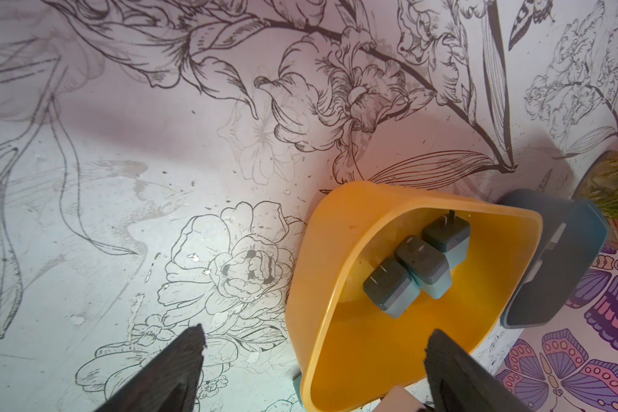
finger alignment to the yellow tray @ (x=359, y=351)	2 inches right, then 5 inches down
